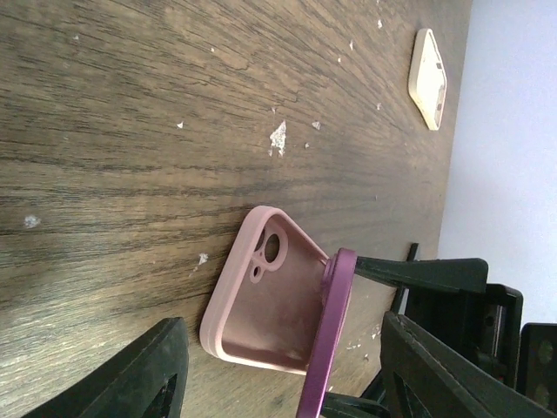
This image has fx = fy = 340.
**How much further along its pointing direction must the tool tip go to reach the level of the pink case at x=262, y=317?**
about 74 mm

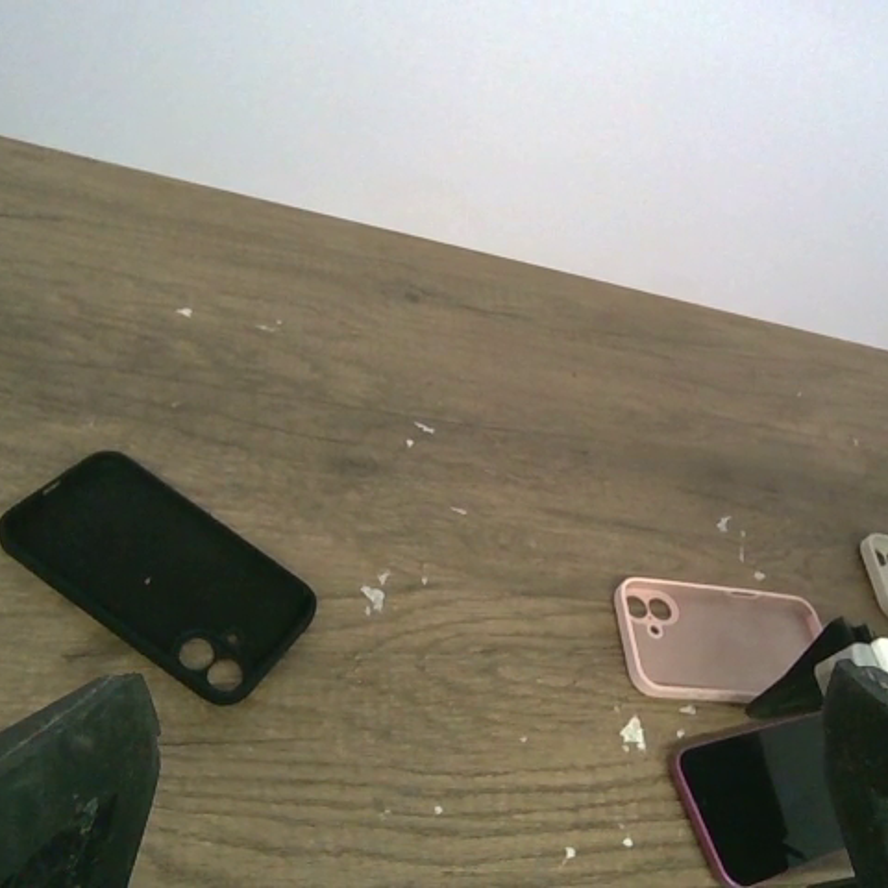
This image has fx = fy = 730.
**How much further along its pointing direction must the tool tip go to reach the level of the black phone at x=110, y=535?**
about 247 mm

